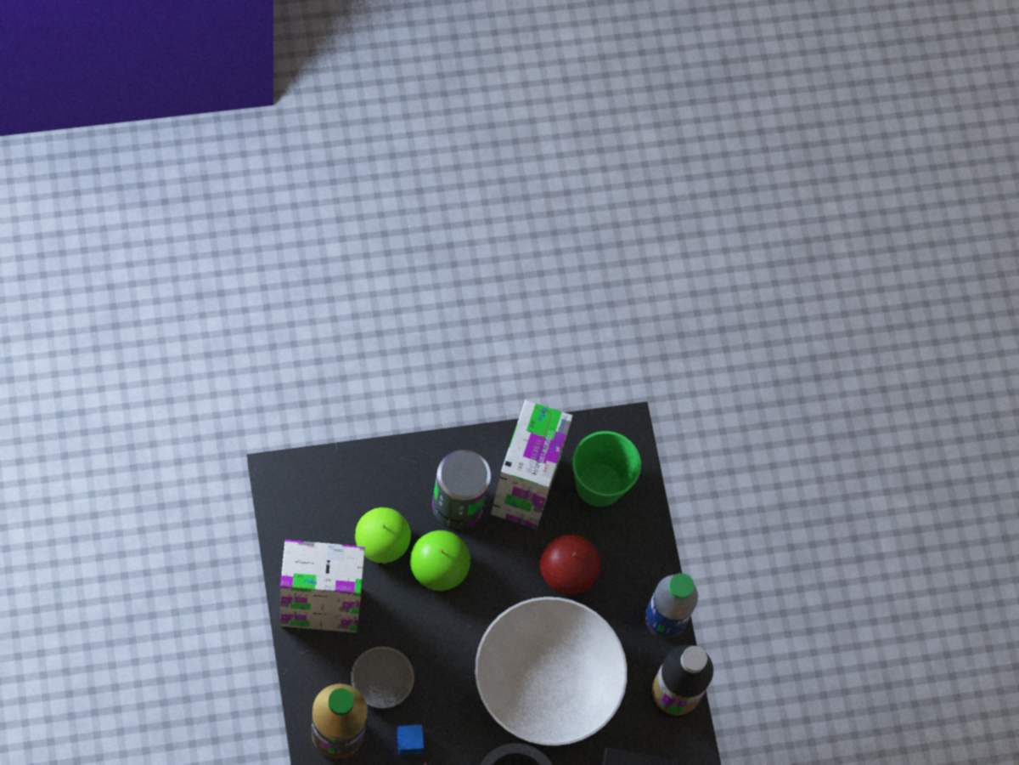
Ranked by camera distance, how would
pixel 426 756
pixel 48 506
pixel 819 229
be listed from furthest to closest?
pixel 819 229 > pixel 48 506 > pixel 426 756

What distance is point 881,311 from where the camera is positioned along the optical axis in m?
4.279

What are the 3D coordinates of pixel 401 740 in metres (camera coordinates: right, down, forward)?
(-0.133, 0.438, 3.183)

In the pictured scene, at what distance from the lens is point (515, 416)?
415.6 centimetres

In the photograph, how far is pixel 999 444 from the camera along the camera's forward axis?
13.810 feet

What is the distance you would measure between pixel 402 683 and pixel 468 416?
38.30 inches

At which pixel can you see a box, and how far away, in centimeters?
(321,586), 310.4 centimeters

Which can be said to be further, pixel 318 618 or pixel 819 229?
pixel 819 229

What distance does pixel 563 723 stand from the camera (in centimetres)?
322.9

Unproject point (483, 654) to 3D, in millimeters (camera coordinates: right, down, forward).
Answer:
(-32, 337, 3227)

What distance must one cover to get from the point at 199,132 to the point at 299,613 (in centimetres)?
132.5

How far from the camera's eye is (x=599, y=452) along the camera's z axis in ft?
10.964

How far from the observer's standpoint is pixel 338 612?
3183mm

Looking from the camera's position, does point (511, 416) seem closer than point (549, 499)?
No

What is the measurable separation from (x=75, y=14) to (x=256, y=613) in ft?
3.124

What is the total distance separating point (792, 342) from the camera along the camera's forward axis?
167.13 inches

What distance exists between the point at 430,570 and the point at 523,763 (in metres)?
0.264

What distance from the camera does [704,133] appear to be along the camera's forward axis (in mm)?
4374
